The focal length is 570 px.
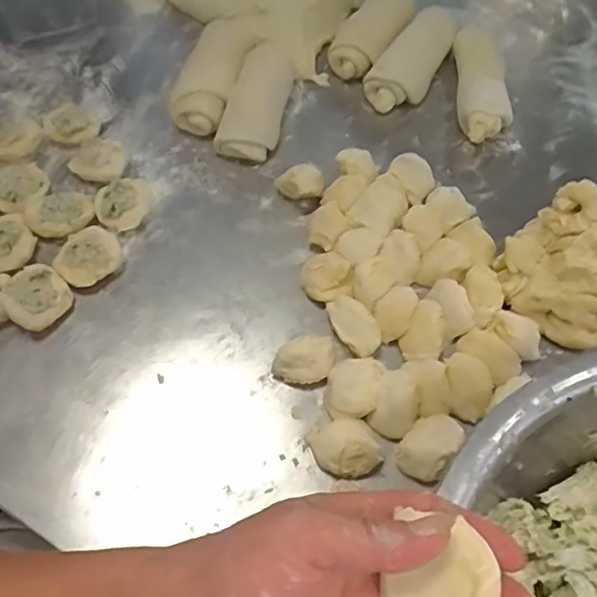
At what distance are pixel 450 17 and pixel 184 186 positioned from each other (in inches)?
13.85

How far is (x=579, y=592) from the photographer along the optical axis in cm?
32.3

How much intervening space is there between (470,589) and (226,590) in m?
0.105

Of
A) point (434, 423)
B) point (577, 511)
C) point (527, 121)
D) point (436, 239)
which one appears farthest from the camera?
point (527, 121)

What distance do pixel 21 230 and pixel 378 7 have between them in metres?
0.452

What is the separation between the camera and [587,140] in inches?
23.36

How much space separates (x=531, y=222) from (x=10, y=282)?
1.490 ft

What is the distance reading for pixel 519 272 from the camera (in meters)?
0.486

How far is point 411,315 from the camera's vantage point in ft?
1.534

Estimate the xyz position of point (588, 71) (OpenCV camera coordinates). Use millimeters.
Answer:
(328, -258, 649)

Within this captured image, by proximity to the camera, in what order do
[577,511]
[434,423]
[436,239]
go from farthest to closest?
1. [436,239]
2. [434,423]
3. [577,511]

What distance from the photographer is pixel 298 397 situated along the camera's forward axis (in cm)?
46.2

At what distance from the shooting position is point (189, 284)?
0.509 m

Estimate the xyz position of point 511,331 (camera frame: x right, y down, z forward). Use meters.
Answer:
(0.172, 0.027, 0.463)

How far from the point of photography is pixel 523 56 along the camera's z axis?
65.0 centimetres

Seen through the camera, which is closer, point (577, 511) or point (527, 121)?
point (577, 511)

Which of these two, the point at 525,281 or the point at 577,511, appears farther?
the point at 525,281

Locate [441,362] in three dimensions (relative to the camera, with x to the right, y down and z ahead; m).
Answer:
(0.113, 0.051, 0.454)

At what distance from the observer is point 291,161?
571 mm

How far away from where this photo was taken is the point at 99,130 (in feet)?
1.932

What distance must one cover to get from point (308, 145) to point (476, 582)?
45.8cm

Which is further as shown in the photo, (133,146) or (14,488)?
(133,146)

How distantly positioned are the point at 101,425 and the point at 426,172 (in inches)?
14.37
